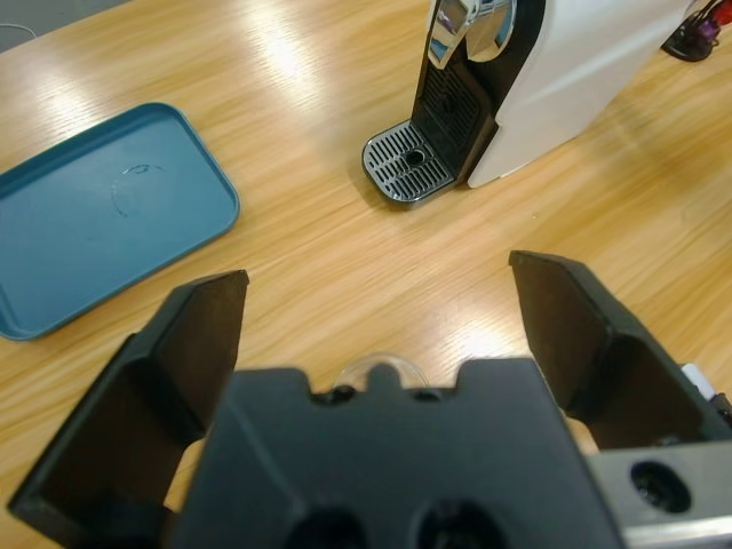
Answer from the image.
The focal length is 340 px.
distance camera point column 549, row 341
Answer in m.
roughly 0.097 metres
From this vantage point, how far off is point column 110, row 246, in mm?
roughly 322 millimetres
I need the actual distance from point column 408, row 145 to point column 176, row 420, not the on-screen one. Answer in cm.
roughly 34.1 centimetres
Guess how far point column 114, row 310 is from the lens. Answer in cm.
roughly 31.0 centimetres
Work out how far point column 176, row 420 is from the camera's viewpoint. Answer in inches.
roughly 3.2 inches
